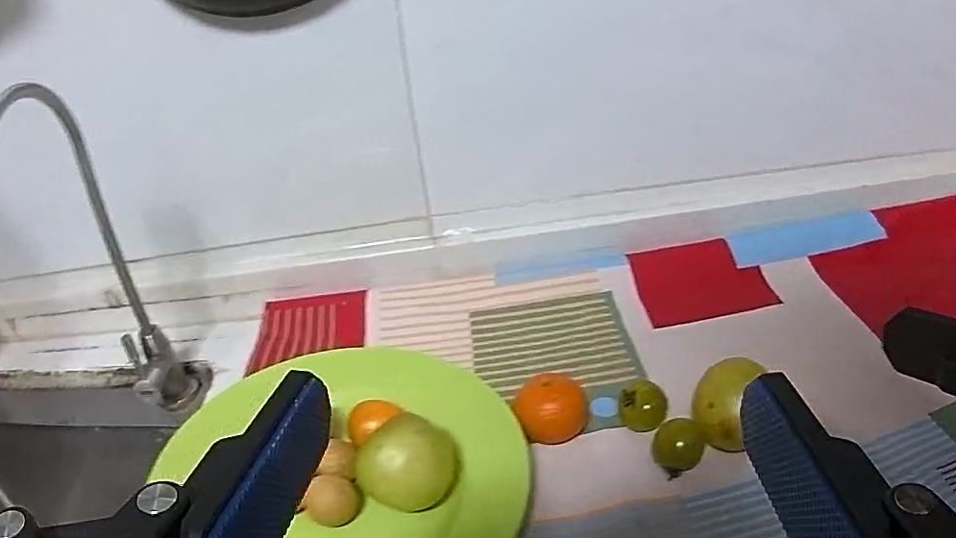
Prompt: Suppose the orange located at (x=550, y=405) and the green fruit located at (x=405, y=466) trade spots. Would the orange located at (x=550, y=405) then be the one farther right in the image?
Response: No.

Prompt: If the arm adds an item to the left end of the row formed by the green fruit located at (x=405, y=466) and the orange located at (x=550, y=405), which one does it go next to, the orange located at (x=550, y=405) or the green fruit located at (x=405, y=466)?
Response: The green fruit.

